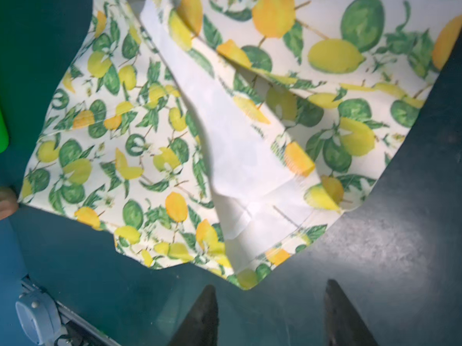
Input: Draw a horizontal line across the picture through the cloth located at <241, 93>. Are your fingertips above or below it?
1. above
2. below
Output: 2. below
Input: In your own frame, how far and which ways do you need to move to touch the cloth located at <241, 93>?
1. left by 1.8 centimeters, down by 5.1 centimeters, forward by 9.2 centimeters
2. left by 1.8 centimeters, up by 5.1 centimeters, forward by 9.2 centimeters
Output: 2. left by 1.8 centimeters, up by 5.1 centimeters, forward by 9.2 centimeters
